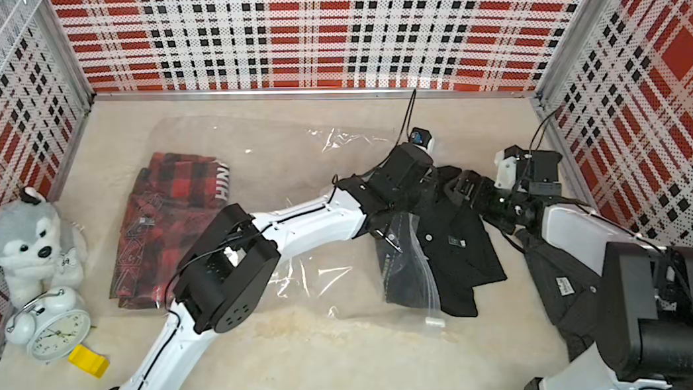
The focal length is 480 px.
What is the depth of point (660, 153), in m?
0.895
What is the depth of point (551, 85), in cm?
122.6
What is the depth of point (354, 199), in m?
0.695
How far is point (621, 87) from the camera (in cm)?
100.0
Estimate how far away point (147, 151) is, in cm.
111.9
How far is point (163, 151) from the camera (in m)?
1.102
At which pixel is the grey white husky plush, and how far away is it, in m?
(38, 251), 0.782 m
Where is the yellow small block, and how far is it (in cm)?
(85, 359), 81.5 cm
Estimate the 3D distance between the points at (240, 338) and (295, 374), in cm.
11.5
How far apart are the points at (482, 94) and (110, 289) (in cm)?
99.6
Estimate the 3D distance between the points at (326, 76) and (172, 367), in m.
0.847
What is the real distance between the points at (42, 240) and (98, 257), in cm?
17.2
